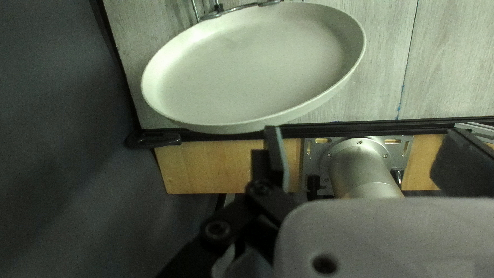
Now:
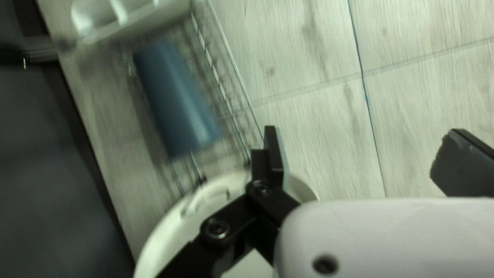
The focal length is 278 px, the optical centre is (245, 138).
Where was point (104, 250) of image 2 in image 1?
[99, 75]
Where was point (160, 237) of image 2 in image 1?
[168, 54]
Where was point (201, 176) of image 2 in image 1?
[218, 4]
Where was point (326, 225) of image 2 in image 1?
on the gripper
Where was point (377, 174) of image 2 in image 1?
[407, 35]
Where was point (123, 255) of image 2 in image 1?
[118, 88]
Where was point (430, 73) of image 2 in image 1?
out of view
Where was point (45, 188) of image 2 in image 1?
out of view
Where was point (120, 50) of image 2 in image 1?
out of view
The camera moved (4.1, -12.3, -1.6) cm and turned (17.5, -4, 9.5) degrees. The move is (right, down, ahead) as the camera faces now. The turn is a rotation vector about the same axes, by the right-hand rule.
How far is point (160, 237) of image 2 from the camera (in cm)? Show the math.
Match in image 1: (168, 54)
Lens distortion: small
Without the rotation = (168, 54) rotated by (-17.5, 4, -9.5) degrees = (186, 153)
Disparity in y = 153 - 237 = -84 px
Pixels from centre = 153 - 138 = 15 px
Depth = (focal length * move down - pixels from centre * move ahead) / disparity = (278 * (-12.3) - 15 * (-1.6)) / (-84) = (-3419.4 - (-24)) / (-84) = -3395.4 / (-84) = 40.4 cm
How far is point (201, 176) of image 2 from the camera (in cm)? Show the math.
Match in image 1: (218, 4)
Lens distortion: small
Without the rotation = (218, 4) rotated by (-17.5, 4, -9.5) degrees = (226, 102)
Disparity in y = 102 - 176 = -74 px
Pixels from centre = 102 - 138 = -36 px
Depth = (focal length * move down - pixels from centre * move ahead) / disparity = (278 * (-12.3) - (-36) * (-1.6)) / (-74) = (-3419.4 - 57.6) / (-74) = -3477 / (-74) = 47.0 cm
